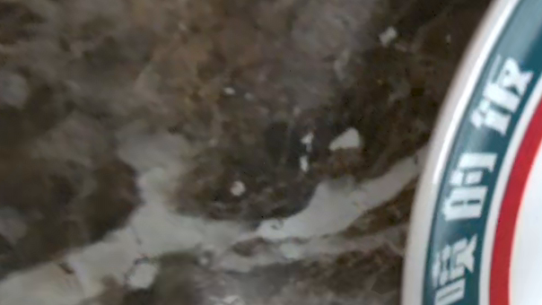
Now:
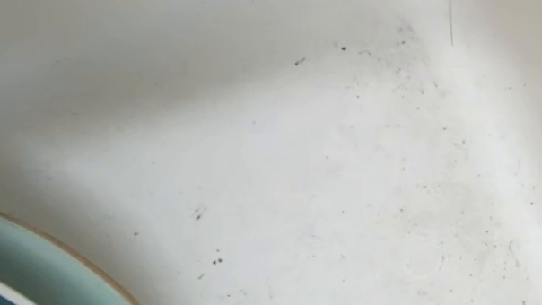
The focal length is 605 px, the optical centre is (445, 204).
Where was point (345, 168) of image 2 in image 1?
out of view
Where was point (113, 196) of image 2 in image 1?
out of view
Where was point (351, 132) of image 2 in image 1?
out of view
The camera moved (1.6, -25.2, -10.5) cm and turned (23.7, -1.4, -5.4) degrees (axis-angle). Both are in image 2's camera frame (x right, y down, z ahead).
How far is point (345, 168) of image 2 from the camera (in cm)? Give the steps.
Same point in image 1: out of view, so can't triangulate
Depth: about 21.9 cm
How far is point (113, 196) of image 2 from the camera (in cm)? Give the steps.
Same point in image 1: out of view, so can't triangulate
Depth: about 19.8 cm
